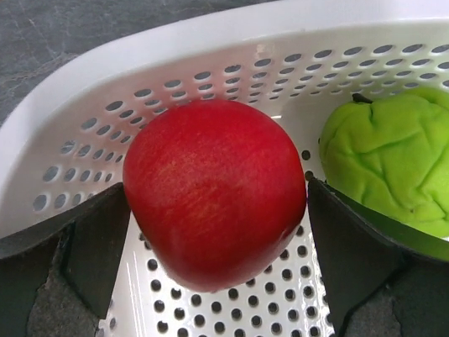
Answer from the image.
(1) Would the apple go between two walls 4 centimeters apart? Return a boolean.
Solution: False
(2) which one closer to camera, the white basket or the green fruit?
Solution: The white basket
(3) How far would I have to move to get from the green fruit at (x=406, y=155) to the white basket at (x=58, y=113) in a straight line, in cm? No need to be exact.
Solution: 12 centimeters
